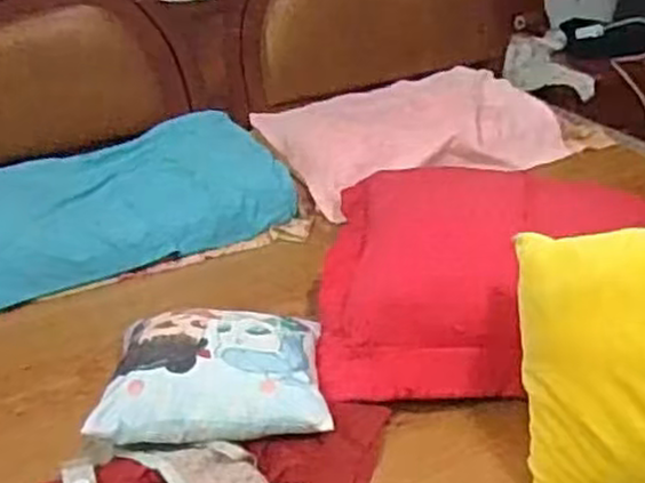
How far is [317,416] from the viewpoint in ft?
3.339

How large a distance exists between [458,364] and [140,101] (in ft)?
3.524

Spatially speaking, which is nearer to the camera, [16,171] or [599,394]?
[599,394]

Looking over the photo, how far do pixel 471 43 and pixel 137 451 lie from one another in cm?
146.7

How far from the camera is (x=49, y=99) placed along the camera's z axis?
1772mm

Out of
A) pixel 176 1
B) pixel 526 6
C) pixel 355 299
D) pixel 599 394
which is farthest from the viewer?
pixel 526 6

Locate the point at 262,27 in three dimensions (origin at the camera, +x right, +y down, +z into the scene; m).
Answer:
(-0.138, -0.490, 1.908)

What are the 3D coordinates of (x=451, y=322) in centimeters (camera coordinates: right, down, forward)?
(17.7, 11.2, 115.4)

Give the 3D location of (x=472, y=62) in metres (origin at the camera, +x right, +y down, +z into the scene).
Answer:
(0.385, -0.460, 2.143)

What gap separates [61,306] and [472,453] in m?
0.750

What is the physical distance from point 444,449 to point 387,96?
114.0 cm

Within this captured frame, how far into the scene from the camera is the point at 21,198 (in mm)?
1560

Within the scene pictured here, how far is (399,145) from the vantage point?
178.3cm

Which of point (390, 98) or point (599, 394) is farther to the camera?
point (390, 98)

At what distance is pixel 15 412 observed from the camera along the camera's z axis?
1.159 metres

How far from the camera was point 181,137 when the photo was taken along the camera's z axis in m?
1.768

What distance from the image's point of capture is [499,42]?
87.68 inches

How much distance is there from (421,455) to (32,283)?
75.2 centimetres

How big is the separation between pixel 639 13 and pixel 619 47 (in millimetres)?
150

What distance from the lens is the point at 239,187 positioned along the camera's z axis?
1.637 meters

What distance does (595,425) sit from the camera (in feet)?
3.014

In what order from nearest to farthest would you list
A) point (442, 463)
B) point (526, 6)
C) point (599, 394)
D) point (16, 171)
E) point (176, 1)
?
point (599, 394) → point (442, 463) → point (16, 171) → point (176, 1) → point (526, 6)

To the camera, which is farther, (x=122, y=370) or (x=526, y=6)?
(x=526, y=6)
